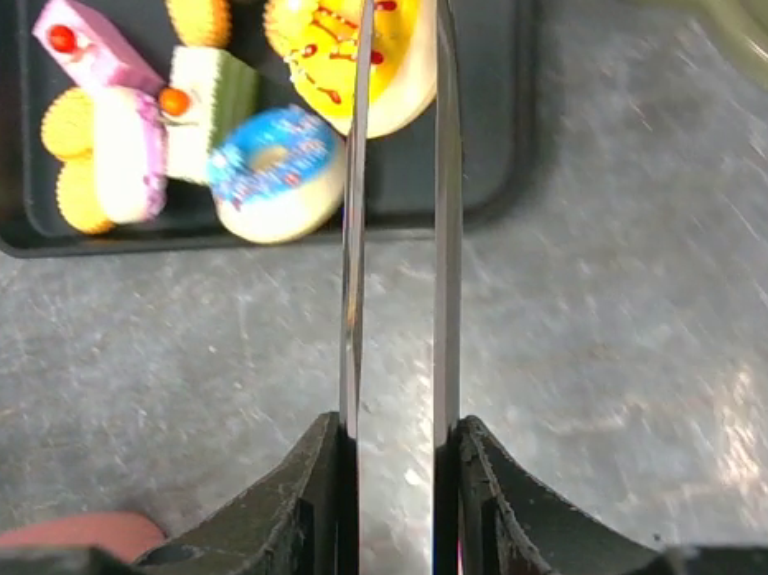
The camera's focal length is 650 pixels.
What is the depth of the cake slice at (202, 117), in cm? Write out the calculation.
Actual size: about 6.5 cm
Edge pixels: (184, 180), (222, 52)
Size in the image = sqrt((222 - 184)^2 + (180 - 52)^2) = 134 px
Depth = focal length * actual size / size in the image = 650 * 6.5 / 134 = 31.5 cm
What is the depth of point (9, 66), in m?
0.402
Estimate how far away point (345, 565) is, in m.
0.130
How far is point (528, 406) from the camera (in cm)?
30.3
